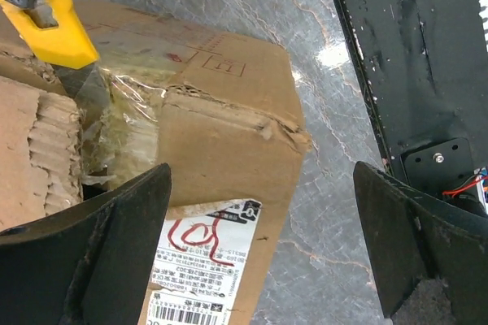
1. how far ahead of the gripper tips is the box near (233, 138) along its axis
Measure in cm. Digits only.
1
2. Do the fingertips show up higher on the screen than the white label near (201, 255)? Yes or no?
yes
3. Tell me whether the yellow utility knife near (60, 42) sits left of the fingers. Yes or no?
yes
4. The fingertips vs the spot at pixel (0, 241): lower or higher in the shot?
higher
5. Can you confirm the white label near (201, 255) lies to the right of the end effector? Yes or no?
no
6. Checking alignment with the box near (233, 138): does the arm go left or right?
left
